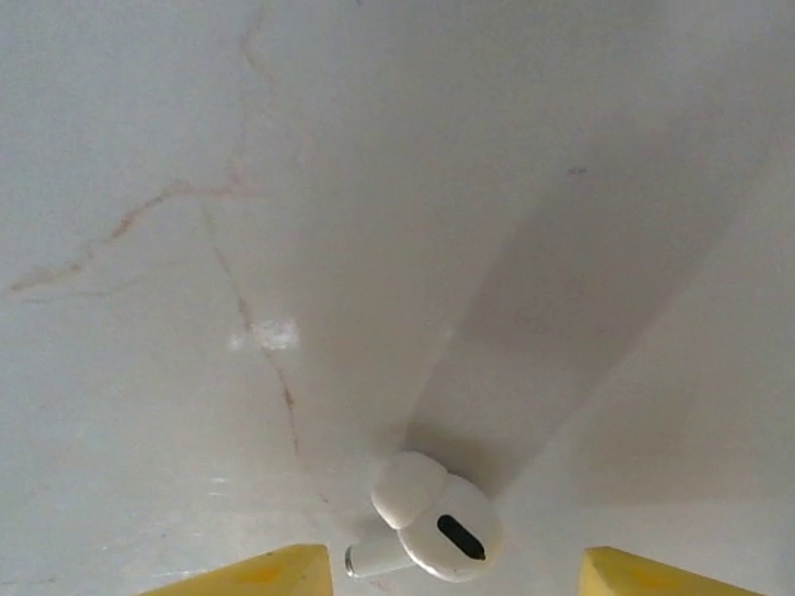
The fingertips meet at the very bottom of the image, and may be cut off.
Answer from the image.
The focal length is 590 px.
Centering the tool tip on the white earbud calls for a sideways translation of 0.2 cm left.
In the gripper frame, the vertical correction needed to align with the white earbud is 0.8 cm up.
